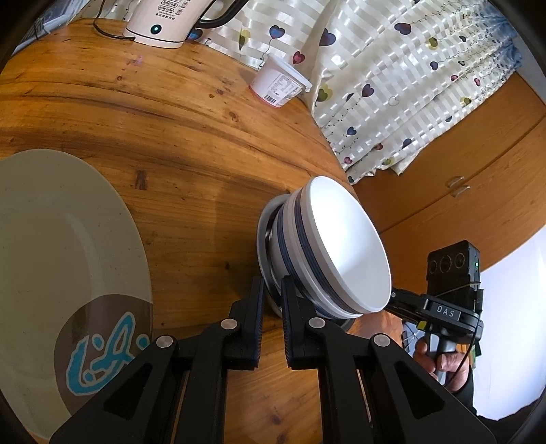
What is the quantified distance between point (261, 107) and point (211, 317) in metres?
0.369

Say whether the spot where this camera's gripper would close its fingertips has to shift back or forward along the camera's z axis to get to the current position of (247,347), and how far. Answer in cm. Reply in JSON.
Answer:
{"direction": "back", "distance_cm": 6.1}

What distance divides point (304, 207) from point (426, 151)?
1087 mm

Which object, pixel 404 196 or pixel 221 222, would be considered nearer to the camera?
pixel 221 222

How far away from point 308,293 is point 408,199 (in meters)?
1.021

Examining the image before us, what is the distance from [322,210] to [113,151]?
6.67 inches

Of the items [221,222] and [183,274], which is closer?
[183,274]

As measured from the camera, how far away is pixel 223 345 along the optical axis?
0.067m

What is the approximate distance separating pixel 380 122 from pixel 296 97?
45.0cm

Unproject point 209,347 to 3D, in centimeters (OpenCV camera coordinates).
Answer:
(-2.2, 4.1, 6.2)

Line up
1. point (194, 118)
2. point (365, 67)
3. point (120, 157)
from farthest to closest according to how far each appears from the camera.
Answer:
point (365, 67), point (194, 118), point (120, 157)

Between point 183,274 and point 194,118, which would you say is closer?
point 183,274

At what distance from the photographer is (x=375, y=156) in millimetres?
894

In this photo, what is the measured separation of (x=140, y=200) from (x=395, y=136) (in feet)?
3.383

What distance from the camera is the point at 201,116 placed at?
219mm

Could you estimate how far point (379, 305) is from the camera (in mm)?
121

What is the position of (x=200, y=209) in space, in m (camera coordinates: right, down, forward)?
(-0.058, -0.016, 0.165)

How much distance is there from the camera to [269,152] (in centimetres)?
28.1

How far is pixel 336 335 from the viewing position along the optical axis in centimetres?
7.0

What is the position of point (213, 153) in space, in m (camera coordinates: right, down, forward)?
(-0.061, -0.080, 0.205)

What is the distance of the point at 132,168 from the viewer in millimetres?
134

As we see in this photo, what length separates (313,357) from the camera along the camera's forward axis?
6.4 centimetres

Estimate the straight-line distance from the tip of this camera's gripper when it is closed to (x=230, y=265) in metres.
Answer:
0.044

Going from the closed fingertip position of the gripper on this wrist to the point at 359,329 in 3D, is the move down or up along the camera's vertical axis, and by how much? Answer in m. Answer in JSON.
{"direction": "down", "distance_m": 0.097}

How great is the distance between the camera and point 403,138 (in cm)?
77.3

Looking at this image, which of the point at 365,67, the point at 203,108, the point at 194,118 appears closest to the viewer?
the point at 194,118

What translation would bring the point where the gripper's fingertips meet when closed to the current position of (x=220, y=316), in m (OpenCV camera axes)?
(-0.035, 0.026, 0.004)
